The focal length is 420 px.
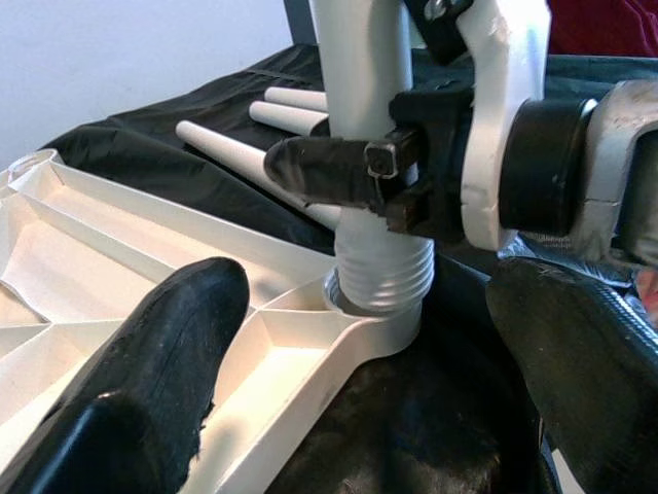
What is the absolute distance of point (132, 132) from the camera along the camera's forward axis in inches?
18.19

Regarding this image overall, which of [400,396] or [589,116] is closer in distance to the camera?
[589,116]

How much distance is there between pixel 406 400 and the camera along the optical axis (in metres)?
0.19

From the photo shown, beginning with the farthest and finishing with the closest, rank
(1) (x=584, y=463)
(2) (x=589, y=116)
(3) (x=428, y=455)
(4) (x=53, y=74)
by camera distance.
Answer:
(4) (x=53, y=74) → (3) (x=428, y=455) → (2) (x=589, y=116) → (1) (x=584, y=463)

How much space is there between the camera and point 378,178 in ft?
0.44

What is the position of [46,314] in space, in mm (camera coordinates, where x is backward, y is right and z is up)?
(-254, -175, -41)

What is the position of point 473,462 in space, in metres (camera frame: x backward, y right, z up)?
(-0.164, 0.055, -0.085)

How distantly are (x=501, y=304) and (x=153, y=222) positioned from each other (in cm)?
29.2

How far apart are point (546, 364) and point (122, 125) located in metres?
0.55

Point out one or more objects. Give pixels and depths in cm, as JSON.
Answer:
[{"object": "corner socket", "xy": [387, 330], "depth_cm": 19.9}]

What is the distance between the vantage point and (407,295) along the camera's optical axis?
0.19 m

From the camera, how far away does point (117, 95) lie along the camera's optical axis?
62.2 cm

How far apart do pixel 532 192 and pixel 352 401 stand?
0.12 metres

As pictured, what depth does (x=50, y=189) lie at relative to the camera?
396 millimetres

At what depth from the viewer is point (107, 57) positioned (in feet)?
1.96

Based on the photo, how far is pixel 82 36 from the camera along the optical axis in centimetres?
56.9

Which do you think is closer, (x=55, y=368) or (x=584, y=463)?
(x=584, y=463)

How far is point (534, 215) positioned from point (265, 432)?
0.12 metres
